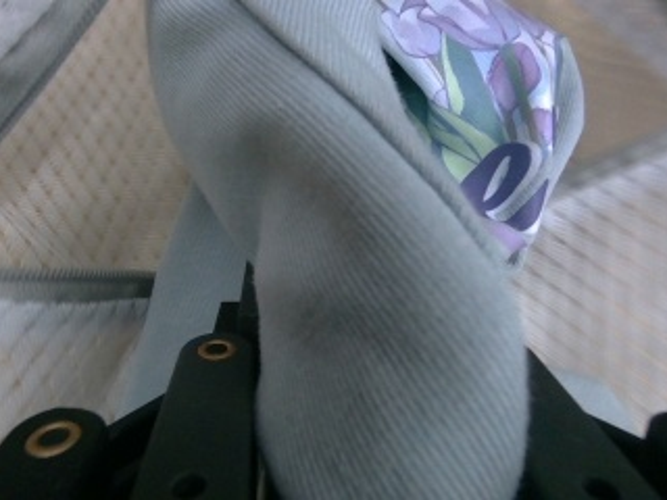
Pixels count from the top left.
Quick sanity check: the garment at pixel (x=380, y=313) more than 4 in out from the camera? no
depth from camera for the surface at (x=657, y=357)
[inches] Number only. 6.9
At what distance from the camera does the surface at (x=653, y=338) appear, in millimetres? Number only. 177
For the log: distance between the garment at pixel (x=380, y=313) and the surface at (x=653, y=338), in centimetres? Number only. 15.9
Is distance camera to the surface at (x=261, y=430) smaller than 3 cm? no
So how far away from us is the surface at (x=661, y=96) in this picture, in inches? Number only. 8.6
